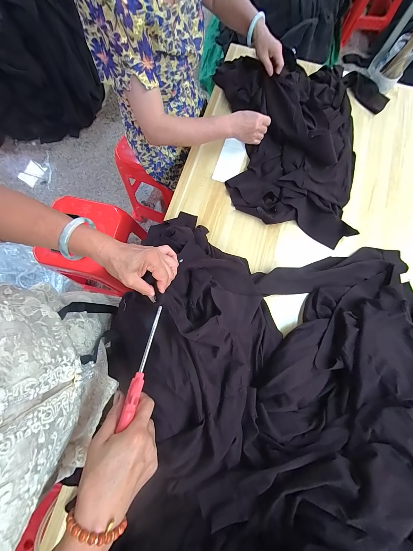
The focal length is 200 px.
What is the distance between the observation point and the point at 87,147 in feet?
4.600

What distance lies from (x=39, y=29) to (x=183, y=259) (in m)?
1.547

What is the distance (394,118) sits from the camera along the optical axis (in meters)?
0.676

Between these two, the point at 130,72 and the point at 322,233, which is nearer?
the point at 130,72

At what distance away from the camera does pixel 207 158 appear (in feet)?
2.110

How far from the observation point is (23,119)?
4.226ft

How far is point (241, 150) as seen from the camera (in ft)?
2.139

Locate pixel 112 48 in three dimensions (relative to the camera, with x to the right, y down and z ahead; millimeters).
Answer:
(-198, -478, 430)

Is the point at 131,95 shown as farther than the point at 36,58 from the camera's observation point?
No

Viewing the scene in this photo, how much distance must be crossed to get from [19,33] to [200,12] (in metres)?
1.170

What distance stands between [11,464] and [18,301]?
0.214 meters

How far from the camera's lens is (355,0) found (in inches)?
56.19

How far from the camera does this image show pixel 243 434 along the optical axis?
403mm

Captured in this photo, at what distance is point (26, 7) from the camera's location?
0.965 metres

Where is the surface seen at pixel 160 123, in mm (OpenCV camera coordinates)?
(-116, -381, 513)

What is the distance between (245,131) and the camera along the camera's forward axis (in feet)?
1.796

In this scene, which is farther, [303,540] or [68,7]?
[68,7]

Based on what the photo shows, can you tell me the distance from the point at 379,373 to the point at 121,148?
1186 millimetres

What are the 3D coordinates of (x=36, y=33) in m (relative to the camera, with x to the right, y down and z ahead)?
(-0.860, -1.226, 1.035)

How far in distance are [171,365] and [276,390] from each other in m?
0.233

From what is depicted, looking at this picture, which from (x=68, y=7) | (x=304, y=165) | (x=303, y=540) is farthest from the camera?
(x=68, y=7)

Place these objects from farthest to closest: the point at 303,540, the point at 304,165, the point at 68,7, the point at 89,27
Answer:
1. the point at 68,7
2. the point at 304,165
3. the point at 89,27
4. the point at 303,540

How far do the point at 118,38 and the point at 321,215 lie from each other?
24.35 inches
